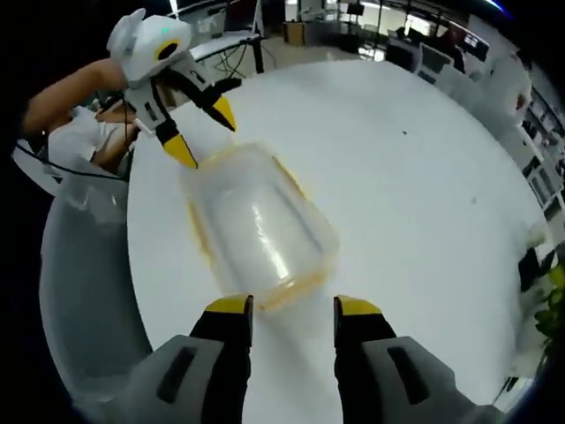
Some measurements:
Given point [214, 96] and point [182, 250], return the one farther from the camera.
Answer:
point [182, 250]
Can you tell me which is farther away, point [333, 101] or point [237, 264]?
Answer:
point [333, 101]
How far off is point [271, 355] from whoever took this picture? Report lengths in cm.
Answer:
16
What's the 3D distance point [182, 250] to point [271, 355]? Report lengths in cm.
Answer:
18
